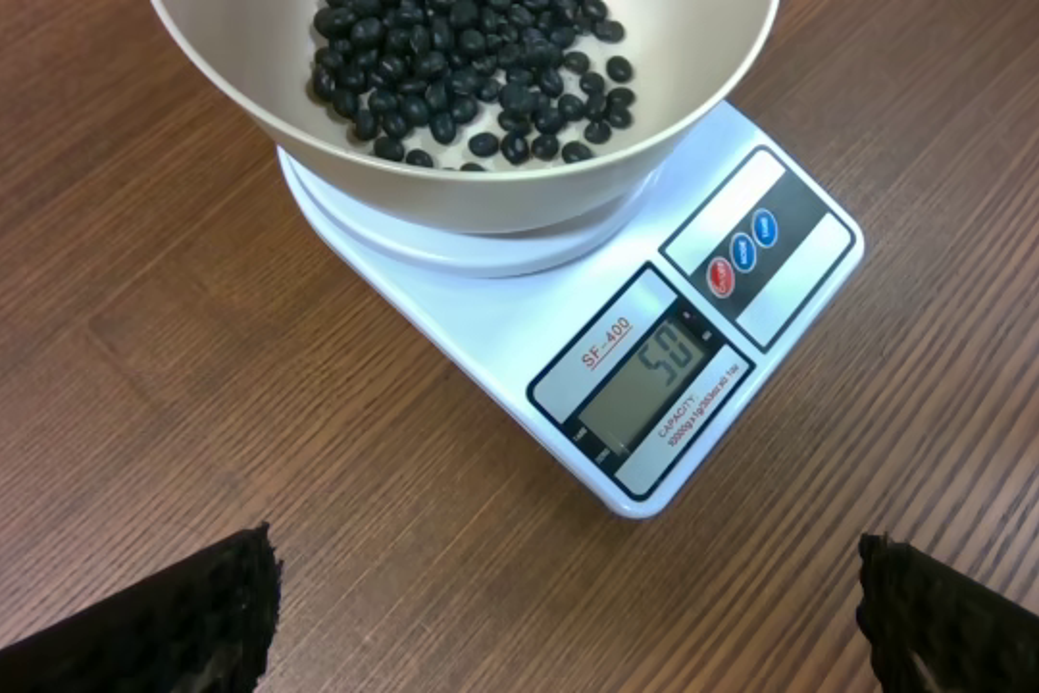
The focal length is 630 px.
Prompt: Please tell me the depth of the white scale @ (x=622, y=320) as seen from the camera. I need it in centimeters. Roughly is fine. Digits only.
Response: 22

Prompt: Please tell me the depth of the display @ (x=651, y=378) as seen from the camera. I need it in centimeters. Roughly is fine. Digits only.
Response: 22

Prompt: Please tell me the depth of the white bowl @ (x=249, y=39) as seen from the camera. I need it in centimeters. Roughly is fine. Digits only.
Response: 18

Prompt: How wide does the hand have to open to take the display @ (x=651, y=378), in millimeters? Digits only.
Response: 20

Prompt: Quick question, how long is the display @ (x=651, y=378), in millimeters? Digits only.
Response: 50

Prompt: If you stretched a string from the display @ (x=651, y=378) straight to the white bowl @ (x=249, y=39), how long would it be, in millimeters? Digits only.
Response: 165

